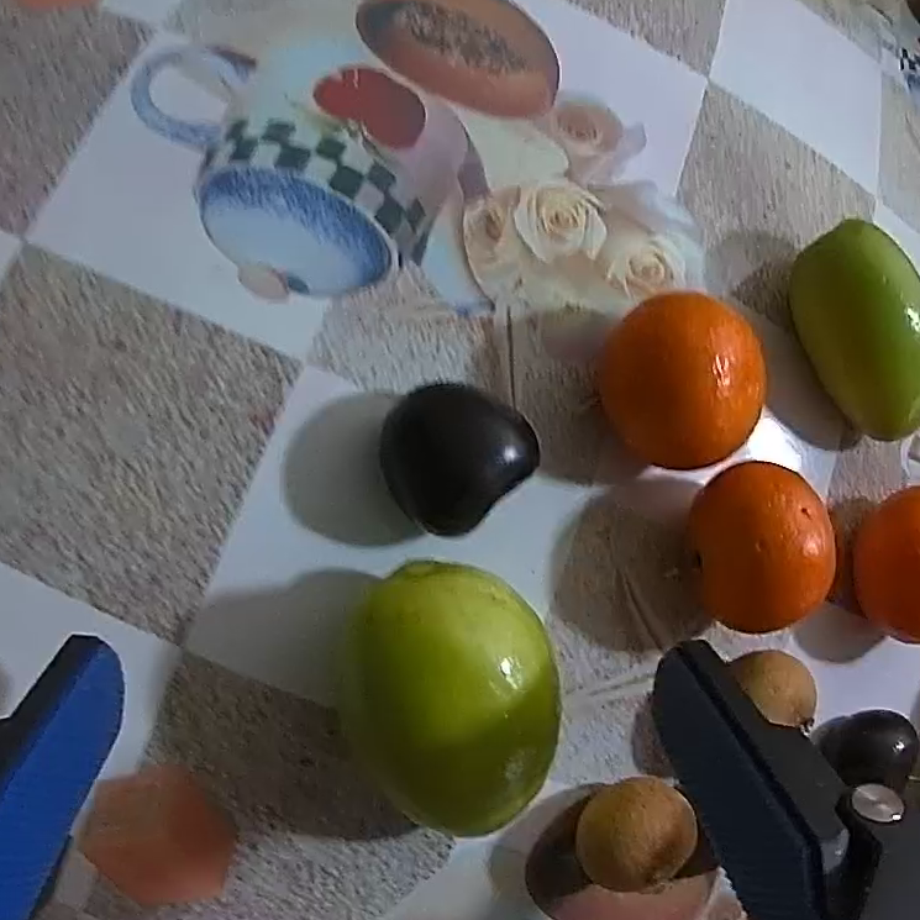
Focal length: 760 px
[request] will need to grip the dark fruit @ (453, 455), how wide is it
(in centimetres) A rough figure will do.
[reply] It's about 3 cm across.
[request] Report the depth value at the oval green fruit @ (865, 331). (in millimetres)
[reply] That's 148 mm.
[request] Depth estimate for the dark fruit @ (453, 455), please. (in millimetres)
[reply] About 133 mm.
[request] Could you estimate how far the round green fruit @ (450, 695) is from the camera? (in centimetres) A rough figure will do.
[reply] Somewhere near 11 cm.
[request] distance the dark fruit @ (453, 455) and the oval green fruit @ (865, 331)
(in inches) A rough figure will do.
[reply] Approximately 4 in.
